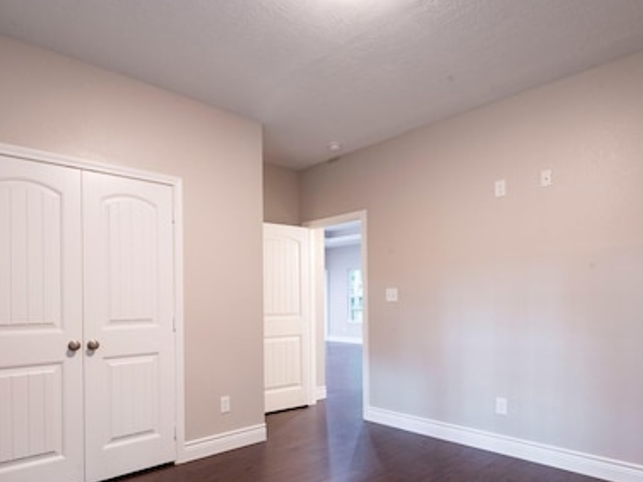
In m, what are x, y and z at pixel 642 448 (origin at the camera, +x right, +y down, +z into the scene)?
(2.00, 1.31, 2.82)

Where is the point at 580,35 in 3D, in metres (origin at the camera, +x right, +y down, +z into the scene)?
(1.51, -1.20, 2.77)

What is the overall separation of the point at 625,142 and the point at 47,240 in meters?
3.72

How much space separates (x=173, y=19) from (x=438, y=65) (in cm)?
170

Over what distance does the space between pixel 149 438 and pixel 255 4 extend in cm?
284

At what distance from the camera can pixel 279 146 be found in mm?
4531

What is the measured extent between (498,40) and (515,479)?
279 cm

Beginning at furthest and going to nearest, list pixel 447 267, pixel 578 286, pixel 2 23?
pixel 447 267 > pixel 578 286 > pixel 2 23

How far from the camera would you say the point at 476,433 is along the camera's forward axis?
3.56 m

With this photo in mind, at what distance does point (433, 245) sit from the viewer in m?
3.98

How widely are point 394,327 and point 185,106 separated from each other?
2.66 meters

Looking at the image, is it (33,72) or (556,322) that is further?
(556,322)

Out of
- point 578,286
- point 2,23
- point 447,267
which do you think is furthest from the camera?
point 447,267

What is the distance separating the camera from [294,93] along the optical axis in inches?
135

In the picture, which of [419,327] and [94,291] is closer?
[94,291]

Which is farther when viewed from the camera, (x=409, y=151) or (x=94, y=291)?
(x=409, y=151)

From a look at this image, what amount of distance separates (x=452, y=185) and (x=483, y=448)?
2.16 metres

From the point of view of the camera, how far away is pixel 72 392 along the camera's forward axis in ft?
8.75

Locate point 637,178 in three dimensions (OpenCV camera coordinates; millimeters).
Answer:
(1994, -382, 2965)

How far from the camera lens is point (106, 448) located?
2.79 m

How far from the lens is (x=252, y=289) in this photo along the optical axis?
374 centimetres

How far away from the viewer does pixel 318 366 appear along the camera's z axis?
520cm

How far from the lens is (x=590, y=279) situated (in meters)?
3.11
